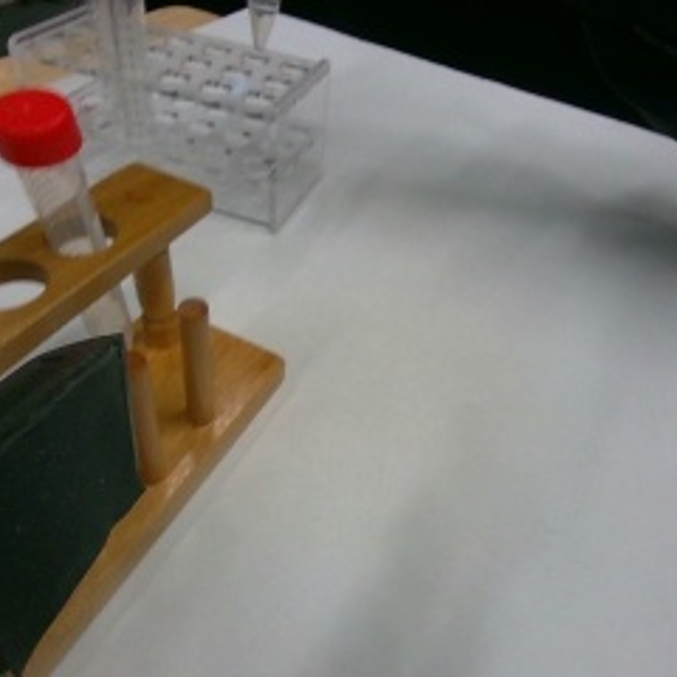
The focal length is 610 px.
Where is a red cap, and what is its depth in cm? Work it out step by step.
Position in the image: (32, 128)
Edges: (20, 91), (47, 165)
Apparent size = sqrt((47 - 20)^2 + (165 - 91)^2) = 79 px
Real size: about 2.0 cm
Distance from the camera = focal length * real size / apparent size = 610 * 2.0 / 79 = 15.4 cm
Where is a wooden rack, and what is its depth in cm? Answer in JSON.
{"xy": [207, 376], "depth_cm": 21.5}
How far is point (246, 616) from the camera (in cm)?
19.9
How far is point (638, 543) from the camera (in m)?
0.234
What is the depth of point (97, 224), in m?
0.186
